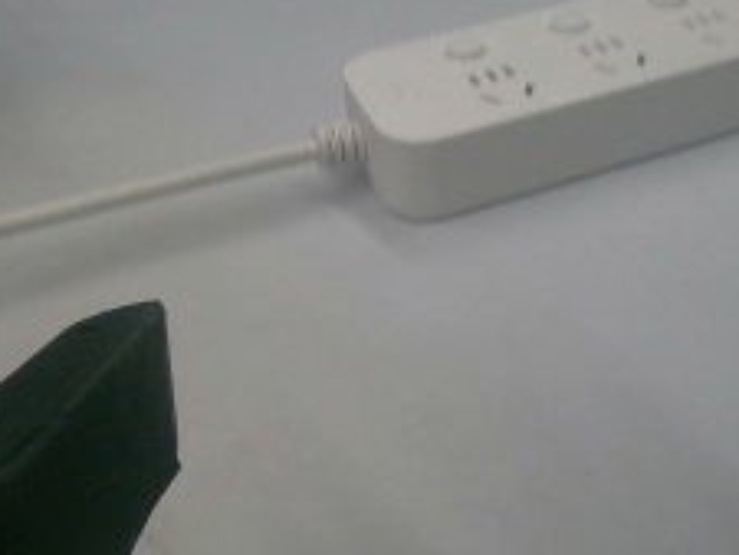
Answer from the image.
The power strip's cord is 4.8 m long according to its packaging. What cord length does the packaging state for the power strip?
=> The packaging states a cord length of 4.8 m.
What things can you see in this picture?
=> A white power strip with its cord on a pale surface, and a dark green gripper finger at the lower left.
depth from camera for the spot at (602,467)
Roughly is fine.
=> around 6 inches
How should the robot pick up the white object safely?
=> Grip the body's sides, not the cord.
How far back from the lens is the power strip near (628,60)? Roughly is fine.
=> around 9 inches
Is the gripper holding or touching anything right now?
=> No, the gripper doesn't appear to be holding or touching anything.
